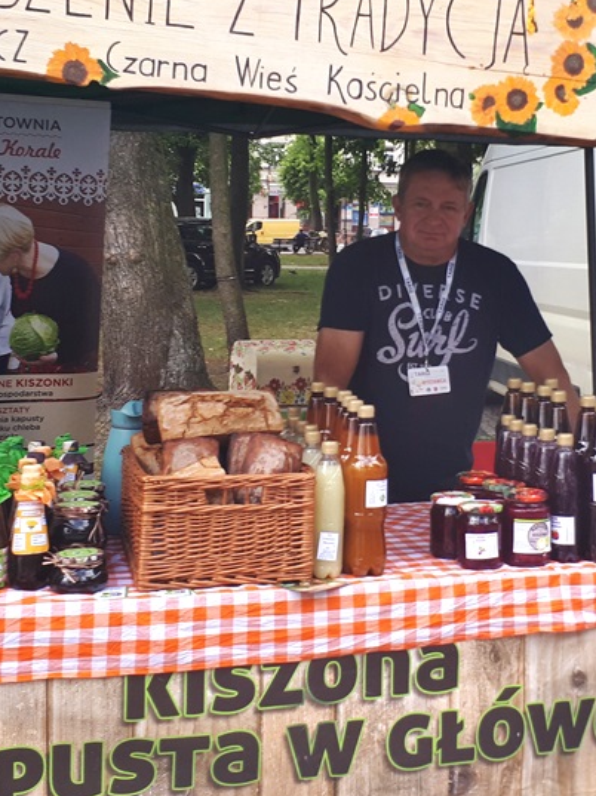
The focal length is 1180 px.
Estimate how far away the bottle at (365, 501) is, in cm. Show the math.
Opposite edges: (366, 404), (365, 576)
Real span ≈ 30.6 cm
Apparent span = √((366 - 365)² + (576 - 404)²) = 172 px
Distance = focal length · real span / apparent span = 1180 · 30.6 / 172 = 209.9 cm
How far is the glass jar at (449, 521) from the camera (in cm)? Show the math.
Opposite edges: (455, 490), (437, 558)
Real span ≈ 13.4 cm
Apparent span = √((455 - 437)² + (558 - 490)²) = 70 px
Distance = focal length · real span / apparent span = 1180 · 13.4 / 70 = 225.9 cm
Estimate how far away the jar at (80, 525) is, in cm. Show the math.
Opposite edges: (77, 492), (77, 547)
Real span ≈ 10.2 cm
Apparent span = 547 - 492 = 55 px
Distance = focal length · real span / apparent span = 1180 · 10.2 / 55 = 218.8 cm
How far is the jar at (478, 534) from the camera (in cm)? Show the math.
Opposite edges: (481, 499), (480, 569)
Real span ≈ 13.5 cm
Apparent span = √((481 - 480)² + (569 - 499)²) = 70 px
Distance = focal length · real span / apparent span = 1180 · 13.5 / 70 = 227.6 cm
